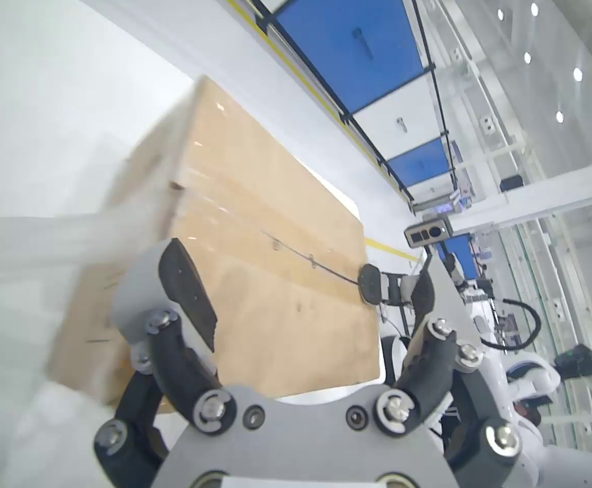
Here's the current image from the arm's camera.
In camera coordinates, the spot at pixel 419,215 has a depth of 5.47 m.
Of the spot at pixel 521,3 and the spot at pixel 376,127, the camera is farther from the spot at pixel 521,3.
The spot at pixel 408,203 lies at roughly 5.11 m from the camera.
